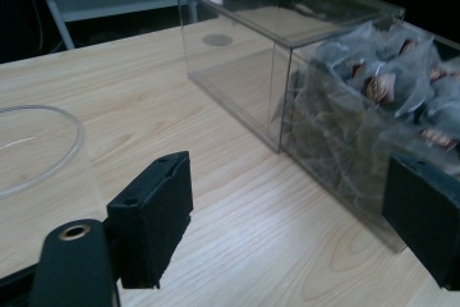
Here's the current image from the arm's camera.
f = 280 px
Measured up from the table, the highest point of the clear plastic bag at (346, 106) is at 9.9 cm.
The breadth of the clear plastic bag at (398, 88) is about 3.1 cm.
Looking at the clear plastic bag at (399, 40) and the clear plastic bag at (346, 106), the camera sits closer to the clear plastic bag at (346, 106).
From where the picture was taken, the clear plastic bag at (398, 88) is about 17.0 cm away.
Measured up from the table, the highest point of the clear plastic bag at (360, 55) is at 10.9 cm.
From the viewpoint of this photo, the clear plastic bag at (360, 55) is 20.4 cm away.
